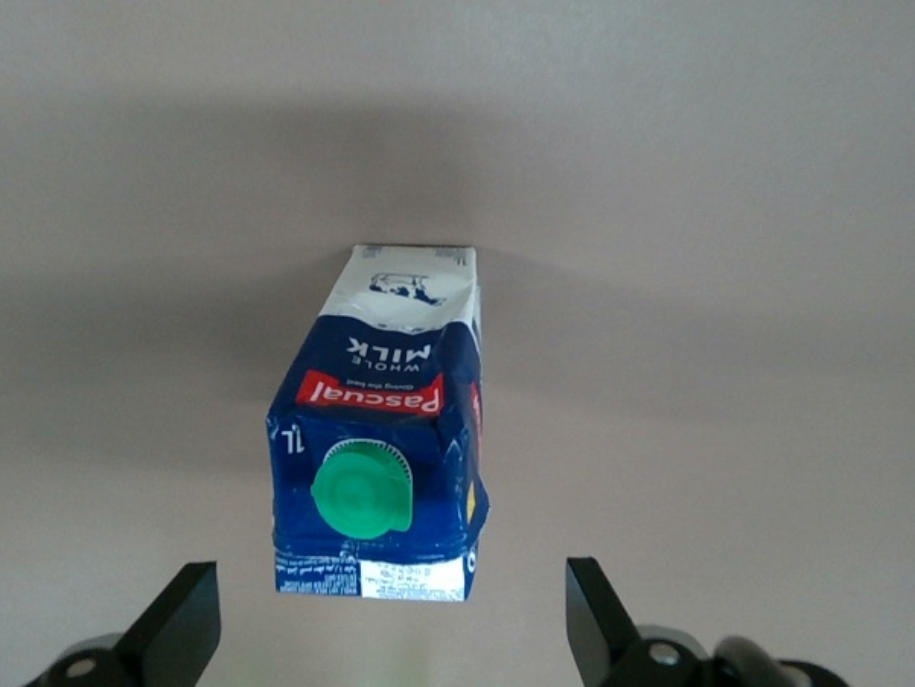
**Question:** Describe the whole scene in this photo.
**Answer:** A blue and white Pascual whole milk carton with a green cap sits on a plain, pale greyish surface, appearing upside down to the camera. Soft shadows spread out around it. Two dark gripper fingers reach in from the bottom left and bottom right.

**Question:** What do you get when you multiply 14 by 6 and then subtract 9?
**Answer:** You get 75, because 14 times 6 is 84 and 84 minus 9 is 75.

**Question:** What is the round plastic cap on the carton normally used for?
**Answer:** It is used to open and reseal the carton so its contents can be poured out and kept fresh.

**Question:** What distance is the carton at (382, 463) from the robot's fingertips?
**Answer:** Approx. 36 millimeters

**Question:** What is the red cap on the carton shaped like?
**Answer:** The cap is green, not red; it's roughly round.

